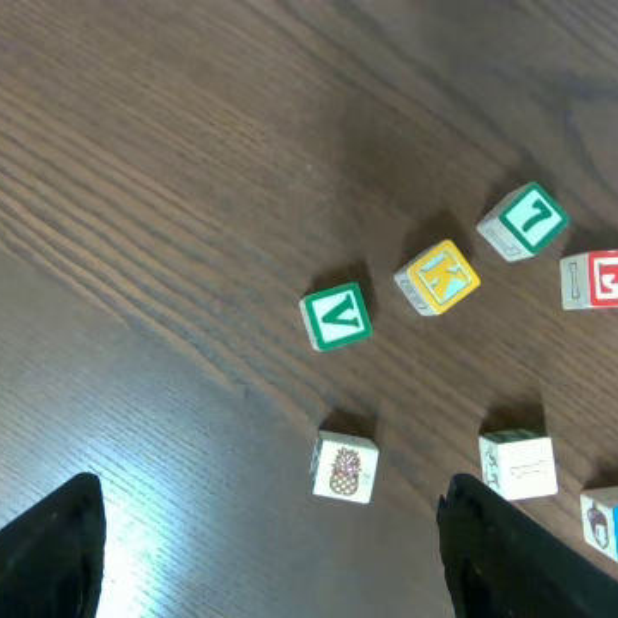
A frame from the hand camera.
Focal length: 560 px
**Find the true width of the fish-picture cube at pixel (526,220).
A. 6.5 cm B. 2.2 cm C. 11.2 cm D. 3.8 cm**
D

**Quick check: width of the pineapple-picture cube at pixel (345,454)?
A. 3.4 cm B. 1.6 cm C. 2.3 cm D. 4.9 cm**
A

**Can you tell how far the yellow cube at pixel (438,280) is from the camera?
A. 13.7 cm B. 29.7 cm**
B

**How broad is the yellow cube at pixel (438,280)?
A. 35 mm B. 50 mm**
A

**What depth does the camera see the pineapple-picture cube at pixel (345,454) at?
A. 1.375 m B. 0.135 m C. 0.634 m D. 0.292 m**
D

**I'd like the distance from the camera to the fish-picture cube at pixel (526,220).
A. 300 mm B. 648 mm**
A

